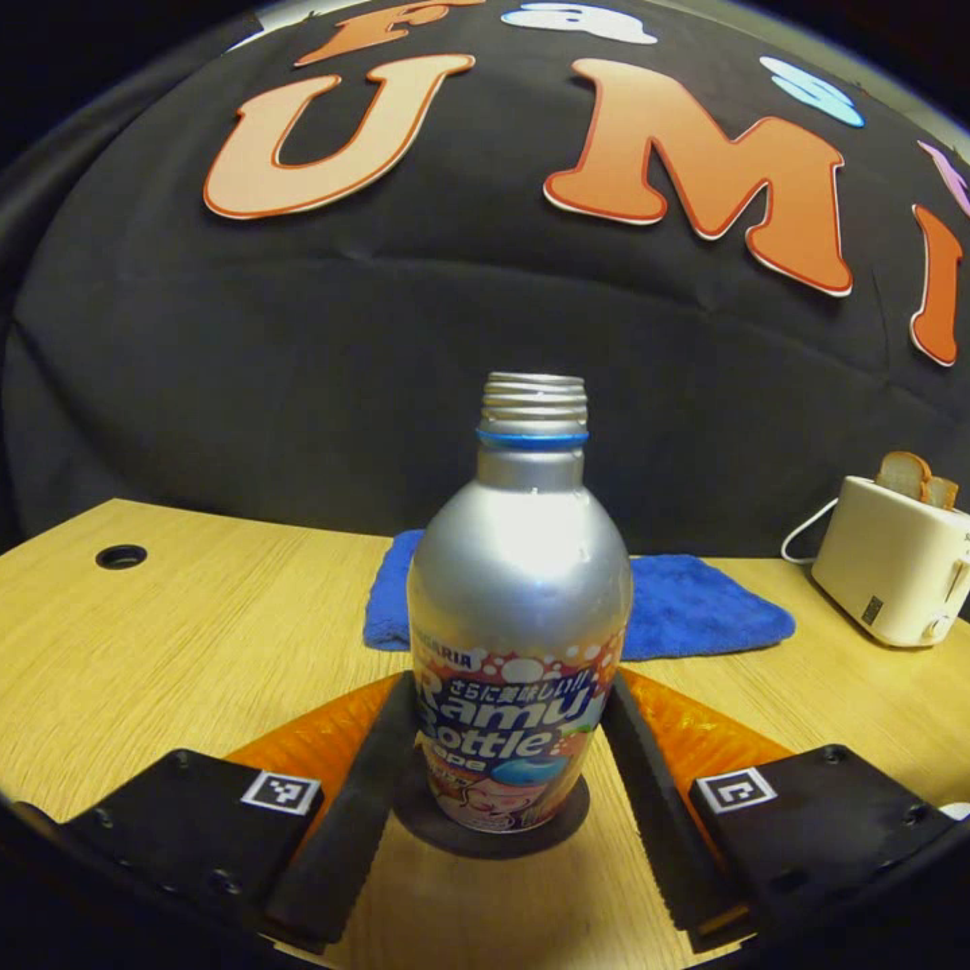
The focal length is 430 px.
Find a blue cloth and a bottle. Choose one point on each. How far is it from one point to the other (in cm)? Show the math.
Blue cloth: at (701, 615), depth ≈ 28.5 cm
Bottle: at (522, 570), depth ≈ 8.9 cm
Gap across the image ≈ 16.8 cm
Depth gap = 28.5 - 8.9 = 19.6 cm
Total distance = √(gap across the image² + depth gap²) = √(16.8² + 19.6²) = 25.8 cm
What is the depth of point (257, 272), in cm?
28.9
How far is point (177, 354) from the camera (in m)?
0.307
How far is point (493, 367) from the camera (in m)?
0.340
